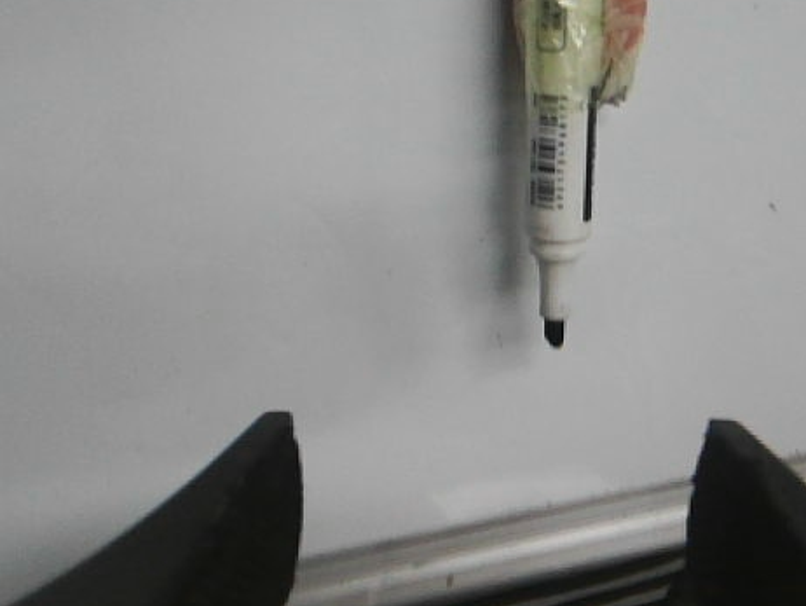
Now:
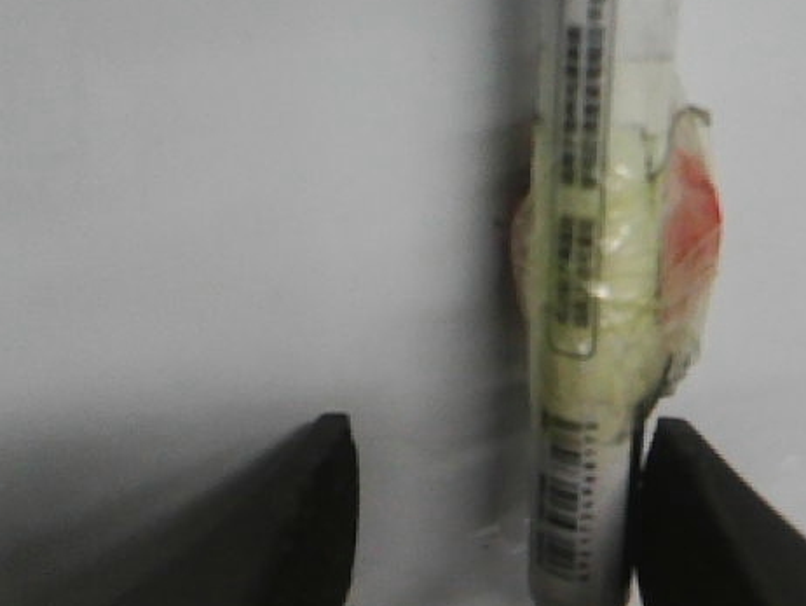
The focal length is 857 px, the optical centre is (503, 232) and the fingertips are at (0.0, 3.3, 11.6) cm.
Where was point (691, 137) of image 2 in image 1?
out of view
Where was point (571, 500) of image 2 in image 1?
[551, 151]
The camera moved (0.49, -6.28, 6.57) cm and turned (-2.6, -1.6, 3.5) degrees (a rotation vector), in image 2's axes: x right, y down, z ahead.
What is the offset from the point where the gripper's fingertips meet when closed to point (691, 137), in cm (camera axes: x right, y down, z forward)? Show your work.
In image 1: out of view, so can't triangulate
Estimated depth: about 10.9 cm
Right of the camera = (x - centre x) * depth / focal length = (691 - 503) * 10.9 / 857 = 2.4 cm
Down from the camera = (y - centre y) * depth / focal length = (137 - 232) * 10.9 / 857 = -1.2 cm
Offset = (right, down, depth) - fingertips = (2.4, -1.2, 10.9) - (0.0, 3.3, 11.6) = (2.4, -4.5, -0.7) cm
Would the fingertips close on that exact spot? no
